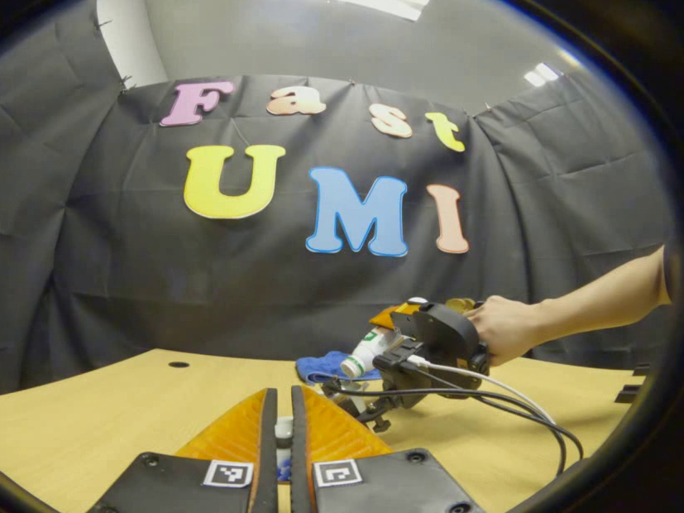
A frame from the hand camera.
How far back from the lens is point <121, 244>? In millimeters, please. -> 610
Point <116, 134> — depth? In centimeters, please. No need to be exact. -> 64
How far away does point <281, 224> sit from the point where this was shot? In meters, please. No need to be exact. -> 0.79
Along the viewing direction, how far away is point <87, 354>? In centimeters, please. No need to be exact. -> 48
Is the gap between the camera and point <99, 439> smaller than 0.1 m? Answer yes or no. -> no
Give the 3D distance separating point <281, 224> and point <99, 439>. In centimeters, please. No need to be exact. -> 76
